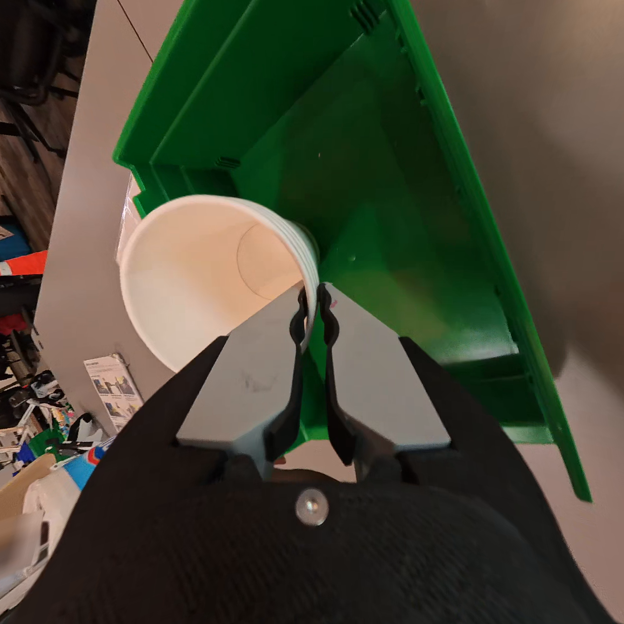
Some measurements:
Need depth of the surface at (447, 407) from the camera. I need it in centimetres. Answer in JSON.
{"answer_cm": 7.2}

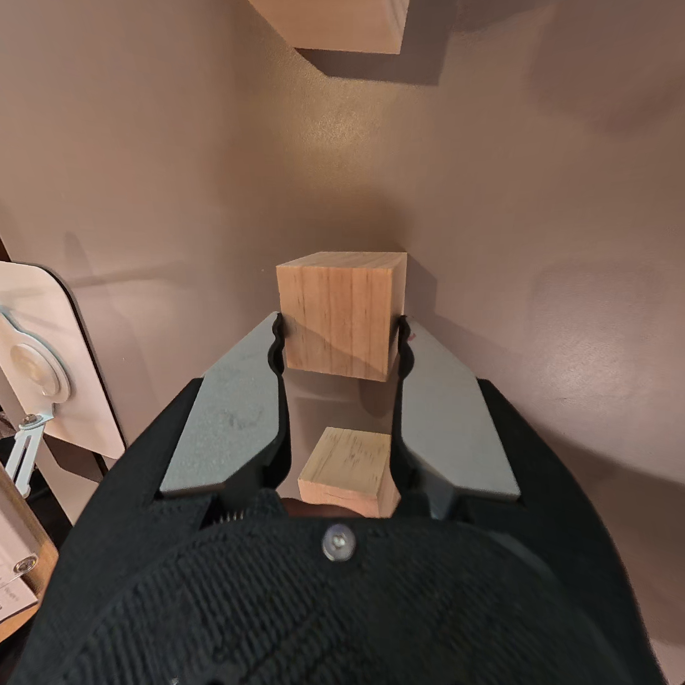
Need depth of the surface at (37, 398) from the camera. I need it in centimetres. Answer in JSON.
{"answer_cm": 33.9}

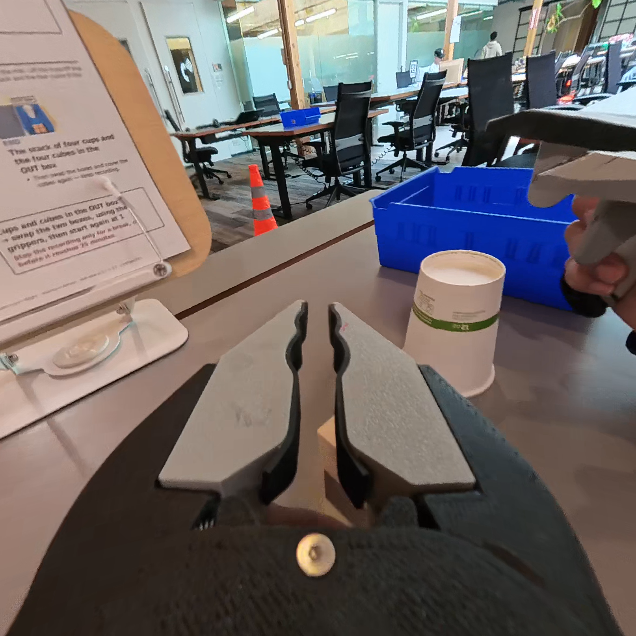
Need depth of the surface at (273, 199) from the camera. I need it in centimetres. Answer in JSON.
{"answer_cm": 394.7}

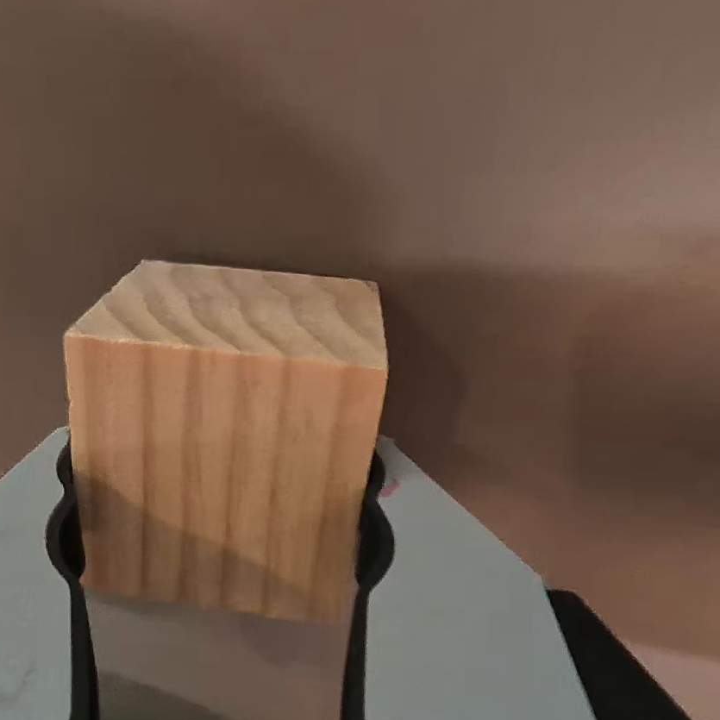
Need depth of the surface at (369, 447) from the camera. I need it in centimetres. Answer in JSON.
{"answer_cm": 11.2}

